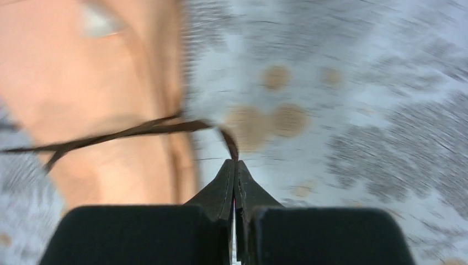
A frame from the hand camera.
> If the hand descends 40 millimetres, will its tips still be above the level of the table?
yes
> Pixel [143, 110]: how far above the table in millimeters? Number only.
28
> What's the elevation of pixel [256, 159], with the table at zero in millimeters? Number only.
0
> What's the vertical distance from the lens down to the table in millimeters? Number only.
210
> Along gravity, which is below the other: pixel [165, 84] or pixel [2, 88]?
pixel [165, 84]
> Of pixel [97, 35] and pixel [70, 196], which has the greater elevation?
pixel [97, 35]
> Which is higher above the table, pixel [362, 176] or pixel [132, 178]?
pixel [132, 178]
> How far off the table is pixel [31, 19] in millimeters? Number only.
63
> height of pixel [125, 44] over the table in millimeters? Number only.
42
